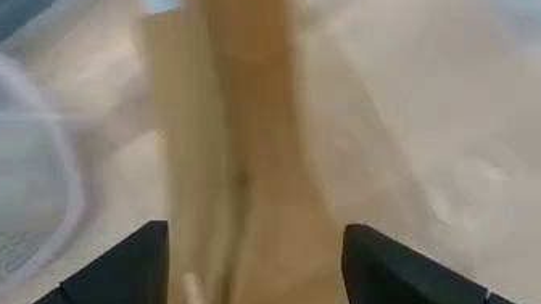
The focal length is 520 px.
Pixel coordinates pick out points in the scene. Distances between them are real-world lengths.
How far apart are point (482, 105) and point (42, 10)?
0.793 feet

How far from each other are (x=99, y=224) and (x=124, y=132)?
54mm

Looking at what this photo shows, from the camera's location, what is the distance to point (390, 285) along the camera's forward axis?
85 mm

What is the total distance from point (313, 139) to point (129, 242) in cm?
18.8

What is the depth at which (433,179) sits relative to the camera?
0.870 feet

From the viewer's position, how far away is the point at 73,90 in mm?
288

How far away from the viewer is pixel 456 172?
264 mm

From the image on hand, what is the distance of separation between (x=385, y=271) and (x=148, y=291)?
0.04 meters

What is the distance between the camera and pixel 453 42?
0.872 ft

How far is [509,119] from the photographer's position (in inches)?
10.32

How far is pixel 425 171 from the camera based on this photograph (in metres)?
0.27

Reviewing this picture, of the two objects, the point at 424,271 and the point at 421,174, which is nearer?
the point at 424,271

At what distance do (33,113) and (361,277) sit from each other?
9.21 inches

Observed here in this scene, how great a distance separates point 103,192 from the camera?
0.28m

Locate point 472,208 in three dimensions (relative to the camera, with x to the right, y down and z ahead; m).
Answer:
(0.096, 0.027, 0.263)

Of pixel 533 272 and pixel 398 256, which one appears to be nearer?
pixel 398 256

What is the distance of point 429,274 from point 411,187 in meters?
0.19

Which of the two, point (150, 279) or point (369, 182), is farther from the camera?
point (369, 182)

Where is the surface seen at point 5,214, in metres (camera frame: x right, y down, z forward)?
(-0.118, 0.028, 0.219)

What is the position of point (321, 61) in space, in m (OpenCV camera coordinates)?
(0.025, -0.046, 0.273)

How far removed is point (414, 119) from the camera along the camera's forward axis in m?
0.27
